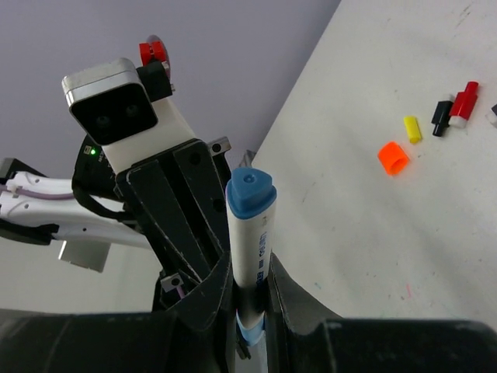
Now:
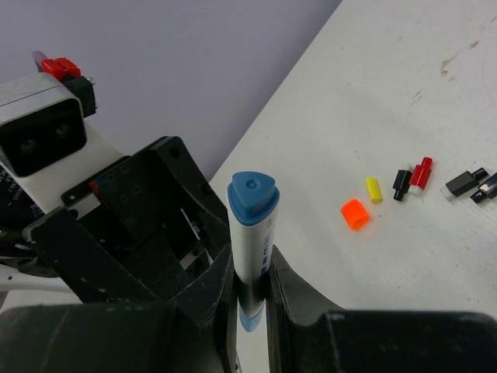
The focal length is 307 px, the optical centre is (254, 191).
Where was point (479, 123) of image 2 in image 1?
out of view
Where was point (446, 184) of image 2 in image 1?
[492, 108]
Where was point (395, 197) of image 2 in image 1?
[435, 133]
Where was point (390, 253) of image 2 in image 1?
[429, 195]
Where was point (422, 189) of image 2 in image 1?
[466, 119]
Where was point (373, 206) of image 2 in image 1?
[412, 146]
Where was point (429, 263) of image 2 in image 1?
[470, 200]
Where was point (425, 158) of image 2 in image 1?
[469, 83]
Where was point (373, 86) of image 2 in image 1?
[414, 14]
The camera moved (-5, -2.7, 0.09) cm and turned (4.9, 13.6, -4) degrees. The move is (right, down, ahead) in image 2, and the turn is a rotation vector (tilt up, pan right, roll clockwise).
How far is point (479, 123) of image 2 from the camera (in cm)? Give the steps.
In image 1: out of view, so can't triangulate
Depth by eye ≈ 29.9 cm
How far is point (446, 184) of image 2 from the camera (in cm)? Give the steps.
In image 1: (492, 108)
Lens distortion: small
Corrected for the turn = (492, 108) rotated by (-4.9, -13.6, 4) degrees = (393, 157)
Shift in x = 393 - 446 = -53 px
Pixels from centre = 393 - 254 = 139 px
Depth = (focal length × move right - pixels from centre × move ahead) / shift = (307 × (-5) - 139 × 0.09) / (-53) = (-1535 - 12.51) / (-53) = -1547.51 / (-53) = 29.2 cm
